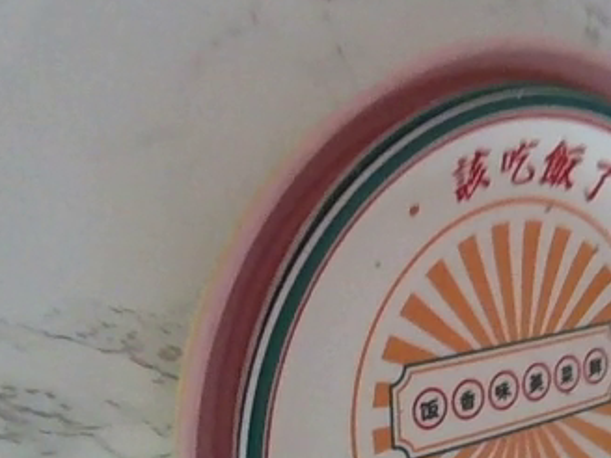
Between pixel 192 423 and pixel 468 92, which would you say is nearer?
pixel 192 423

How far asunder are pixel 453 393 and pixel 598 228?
0.070 m

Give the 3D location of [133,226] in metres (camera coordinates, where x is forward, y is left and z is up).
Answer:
(0.186, 0.043, 0.001)

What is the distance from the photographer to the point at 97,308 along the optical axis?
0.183 m

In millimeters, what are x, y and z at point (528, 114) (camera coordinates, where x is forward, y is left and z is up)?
(193, -60, 31)

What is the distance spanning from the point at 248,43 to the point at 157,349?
0.276 feet

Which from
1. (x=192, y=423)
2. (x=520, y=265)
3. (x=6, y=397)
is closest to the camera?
(x=192, y=423)

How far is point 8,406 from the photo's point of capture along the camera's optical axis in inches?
6.91

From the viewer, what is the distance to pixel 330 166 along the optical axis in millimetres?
164

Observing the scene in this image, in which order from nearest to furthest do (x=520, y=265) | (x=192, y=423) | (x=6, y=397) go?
(x=192, y=423)
(x=6, y=397)
(x=520, y=265)

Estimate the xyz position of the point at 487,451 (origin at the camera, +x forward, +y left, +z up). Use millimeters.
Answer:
(203, -52, -63)

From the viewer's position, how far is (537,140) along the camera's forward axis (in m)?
0.198

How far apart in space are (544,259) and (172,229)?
10.6cm

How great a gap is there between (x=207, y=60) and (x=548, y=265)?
113mm

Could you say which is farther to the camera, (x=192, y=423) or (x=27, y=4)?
(x=27, y=4)

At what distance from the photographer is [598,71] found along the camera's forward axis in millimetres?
204

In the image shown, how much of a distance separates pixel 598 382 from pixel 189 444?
13.8cm

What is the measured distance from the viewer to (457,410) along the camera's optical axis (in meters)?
0.197

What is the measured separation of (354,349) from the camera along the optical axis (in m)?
0.181

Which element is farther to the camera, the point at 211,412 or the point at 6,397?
the point at 6,397

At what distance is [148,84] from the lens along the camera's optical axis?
18.7cm

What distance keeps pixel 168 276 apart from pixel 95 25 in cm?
6.5

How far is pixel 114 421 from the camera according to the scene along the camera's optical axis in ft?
0.609
